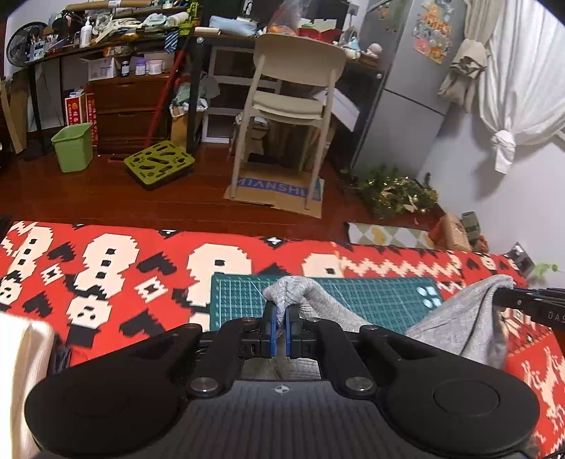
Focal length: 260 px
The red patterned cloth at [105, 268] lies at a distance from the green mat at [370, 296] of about 299 millimeters.
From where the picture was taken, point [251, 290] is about 264 millimeters away.
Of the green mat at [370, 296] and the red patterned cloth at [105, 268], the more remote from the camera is the green mat.
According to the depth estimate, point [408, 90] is 1148 millimeters from the camera.
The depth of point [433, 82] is 1106 millimeters.
